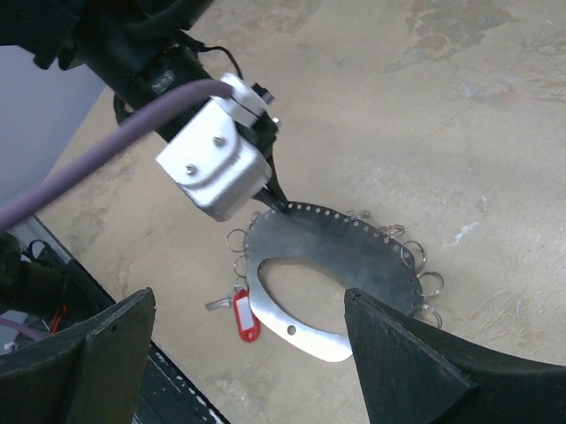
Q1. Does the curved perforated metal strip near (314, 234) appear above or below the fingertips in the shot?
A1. The curved perforated metal strip near (314, 234) appears above the fingertips in the shot.

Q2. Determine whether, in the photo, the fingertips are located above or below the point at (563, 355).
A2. In the photo, the fingertips are above the point at (563, 355).

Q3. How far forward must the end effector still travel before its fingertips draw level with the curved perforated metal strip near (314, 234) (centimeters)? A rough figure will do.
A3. The curved perforated metal strip near (314, 234): 16 centimeters.

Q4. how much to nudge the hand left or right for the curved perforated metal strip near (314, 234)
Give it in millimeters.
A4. It comes to 59 millimeters to the right.

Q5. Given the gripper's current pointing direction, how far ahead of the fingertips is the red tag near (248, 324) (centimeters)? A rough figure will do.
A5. Something like 11 centimeters.

